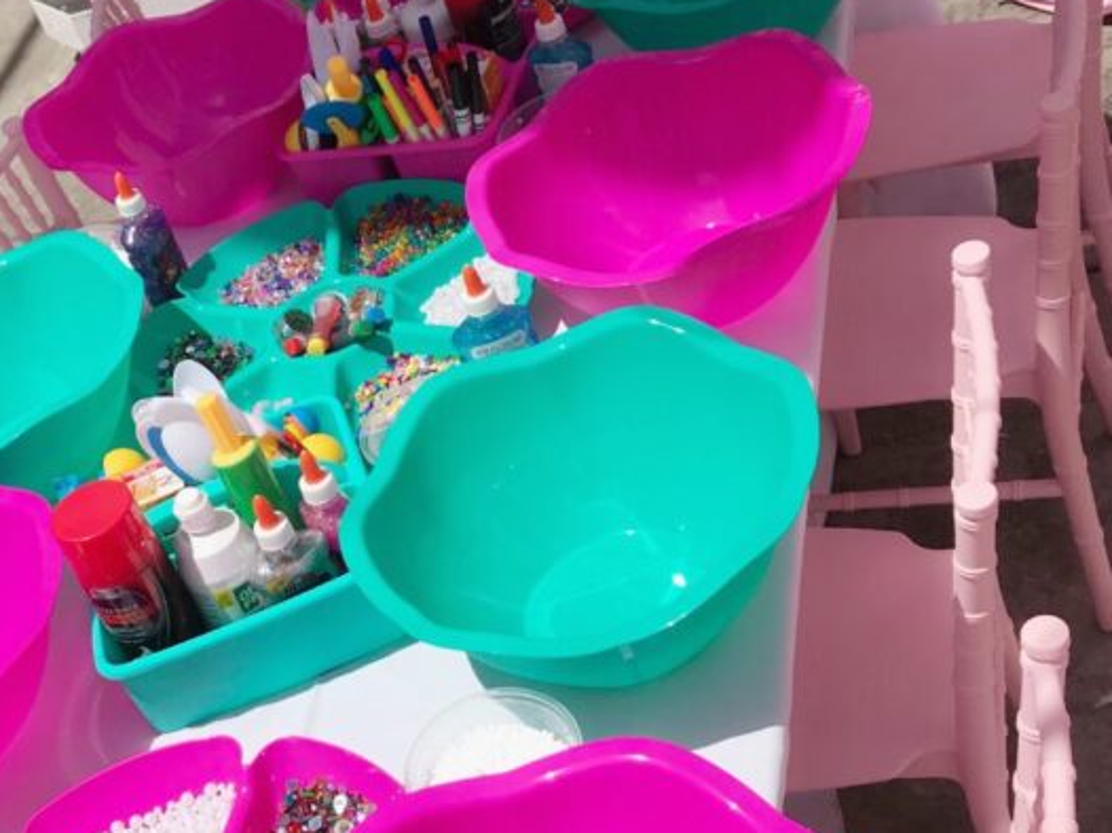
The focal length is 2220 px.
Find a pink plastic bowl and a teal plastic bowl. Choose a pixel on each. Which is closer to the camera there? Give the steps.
Pink plastic bowl: at (677, 176), depth: about 160.6 cm
Teal plastic bowl: at (586, 497), depth: about 139.7 cm
Depths: 139.7 < 160.6
Closer: teal plastic bowl
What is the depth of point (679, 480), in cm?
137.4
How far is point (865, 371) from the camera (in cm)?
165.5
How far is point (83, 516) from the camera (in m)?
1.316
